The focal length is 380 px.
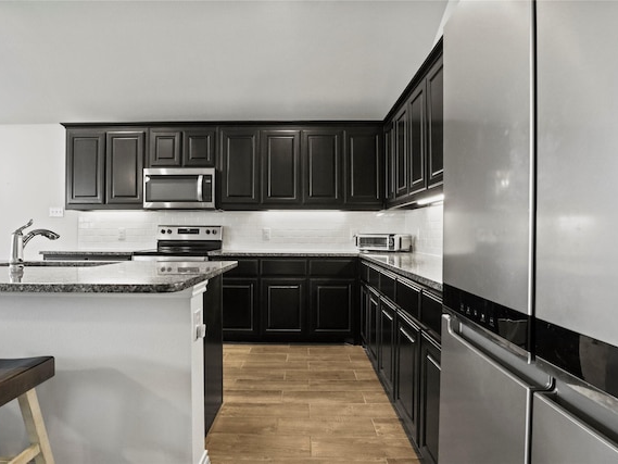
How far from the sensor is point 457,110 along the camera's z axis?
120cm

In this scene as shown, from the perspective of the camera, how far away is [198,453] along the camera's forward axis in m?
1.68

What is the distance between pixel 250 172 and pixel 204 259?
3.55 ft

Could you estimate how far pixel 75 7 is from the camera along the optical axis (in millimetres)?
3090

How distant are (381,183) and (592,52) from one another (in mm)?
3610

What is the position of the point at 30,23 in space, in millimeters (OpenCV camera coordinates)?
(-2404, -1803, 3253)

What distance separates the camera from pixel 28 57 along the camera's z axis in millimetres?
3595

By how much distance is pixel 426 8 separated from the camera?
304 centimetres

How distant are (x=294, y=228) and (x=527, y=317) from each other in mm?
3817

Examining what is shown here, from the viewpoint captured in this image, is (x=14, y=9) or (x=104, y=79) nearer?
(x=14, y=9)

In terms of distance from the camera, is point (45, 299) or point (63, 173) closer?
point (45, 299)

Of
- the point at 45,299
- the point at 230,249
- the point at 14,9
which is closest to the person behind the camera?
the point at 45,299

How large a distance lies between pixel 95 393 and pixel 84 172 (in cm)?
345

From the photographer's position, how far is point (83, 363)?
5.15 feet

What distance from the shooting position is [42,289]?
1330mm

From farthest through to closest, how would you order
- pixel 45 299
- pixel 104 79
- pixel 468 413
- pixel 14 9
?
pixel 104 79, pixel 14 9, pixel 45 299, pixel 468 413

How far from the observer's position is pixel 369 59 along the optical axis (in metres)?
3.46

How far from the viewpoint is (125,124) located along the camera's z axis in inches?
167

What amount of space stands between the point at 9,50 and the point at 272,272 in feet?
10.7

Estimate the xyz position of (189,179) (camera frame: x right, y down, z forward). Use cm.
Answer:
(-131, -57, 416)

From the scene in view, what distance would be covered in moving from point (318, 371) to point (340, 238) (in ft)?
5.86

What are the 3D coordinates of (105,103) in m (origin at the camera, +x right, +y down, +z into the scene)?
(-2.22, -1.40, 4.12)
